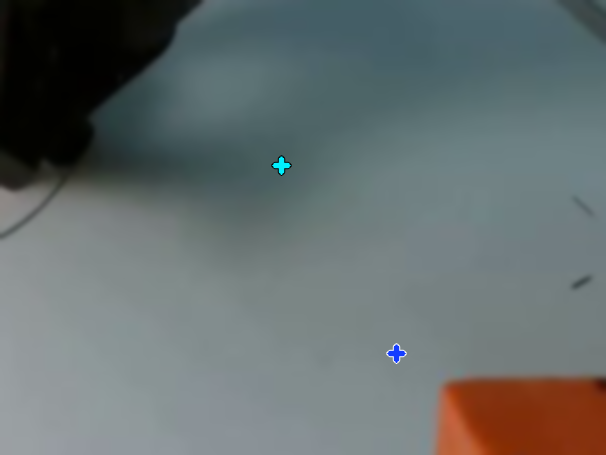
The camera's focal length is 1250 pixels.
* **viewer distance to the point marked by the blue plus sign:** 483 millimeters
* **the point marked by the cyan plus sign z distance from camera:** 533 millimeters
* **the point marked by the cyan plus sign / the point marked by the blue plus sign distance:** 101 millimeters
